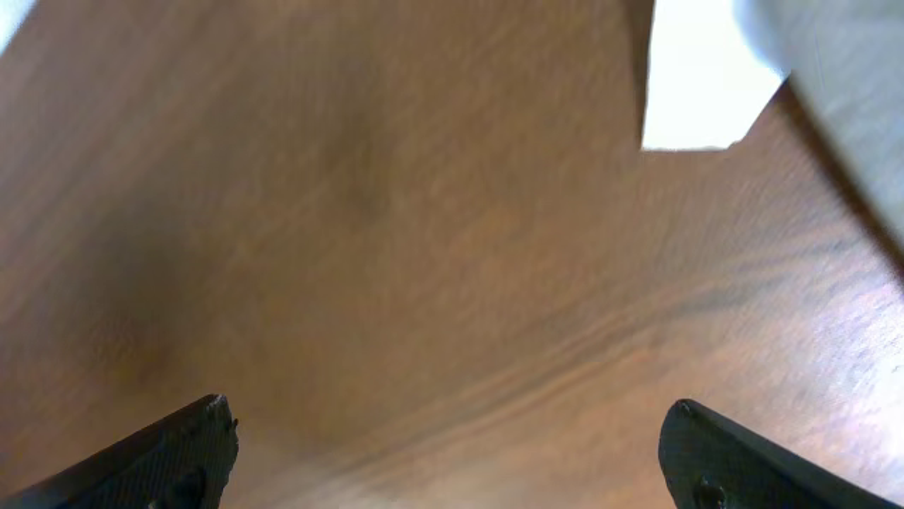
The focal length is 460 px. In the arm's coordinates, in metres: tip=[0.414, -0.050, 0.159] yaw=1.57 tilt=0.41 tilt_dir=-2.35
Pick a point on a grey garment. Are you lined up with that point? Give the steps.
Grey garment: at (836, 44)
Spot straight below the gripper: (539, 274)
Offset right in the picture ≈ 0.116 m
Offset up in the picture ≈ 0.103 m
Picture right, in the arm's axes = (cos(yaw), sin(yaw)) = (cos(1.57), sin(1.57)) = (0.001, 1.000)
Picture up, in the arm's axes = (-sin(yaw), cos(yaw)) = (-1.000, 0.001)
Move = offset right × picture right + offset up × picture up = 0.116 × (0.001, 1.000) + 0.103 × (-1.000, 0.001) = (-0.103, 0.116) m
Goal = tip + move = (0.414, -0.050) + (-0.103, 0.116) = (0.311, 0.066) m
Distance to move = √((-0.103)² + 0.116²) = 0.155 m
Lined up (within 0.02 m)? 0.155 ≥ 0.02, so no
